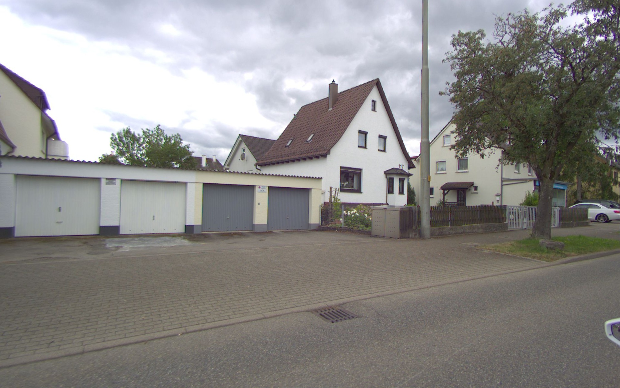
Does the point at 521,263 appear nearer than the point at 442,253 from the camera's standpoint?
Yes

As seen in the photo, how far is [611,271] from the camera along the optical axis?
715 centimetres

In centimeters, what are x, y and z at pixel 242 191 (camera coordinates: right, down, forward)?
(-336, -21, 1516)

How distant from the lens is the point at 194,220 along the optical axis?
13799 millimetres

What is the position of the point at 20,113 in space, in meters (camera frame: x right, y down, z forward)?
(-17.23, -4.71, 18.79)

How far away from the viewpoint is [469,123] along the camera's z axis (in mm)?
13743

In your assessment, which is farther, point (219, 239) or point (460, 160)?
point (460, 160)

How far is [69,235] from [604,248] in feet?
58.8

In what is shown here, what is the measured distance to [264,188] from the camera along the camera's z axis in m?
15.4

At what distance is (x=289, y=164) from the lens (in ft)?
77.3

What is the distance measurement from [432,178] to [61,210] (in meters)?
31.6

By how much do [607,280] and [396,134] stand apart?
63.6 feet

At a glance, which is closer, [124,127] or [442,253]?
[442,253]

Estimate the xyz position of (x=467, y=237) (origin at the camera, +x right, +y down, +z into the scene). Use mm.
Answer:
(5790, 1478, 11839)

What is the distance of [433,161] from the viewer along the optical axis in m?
34.1

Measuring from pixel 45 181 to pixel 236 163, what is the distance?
100 feet

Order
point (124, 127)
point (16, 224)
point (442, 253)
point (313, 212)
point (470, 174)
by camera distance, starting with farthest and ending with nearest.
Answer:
1. point (124, 127)
2. point (470, 174)
3. point (313, 212)
4. point (16, 224)
5. point (442, 253)

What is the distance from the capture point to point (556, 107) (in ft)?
32.9

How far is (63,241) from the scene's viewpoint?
32.1 feet

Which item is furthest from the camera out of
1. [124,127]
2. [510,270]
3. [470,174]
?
[124,127]

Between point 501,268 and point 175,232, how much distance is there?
11.7 meters

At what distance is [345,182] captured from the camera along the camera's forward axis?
26687 mm

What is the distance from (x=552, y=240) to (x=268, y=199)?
11.6 meters
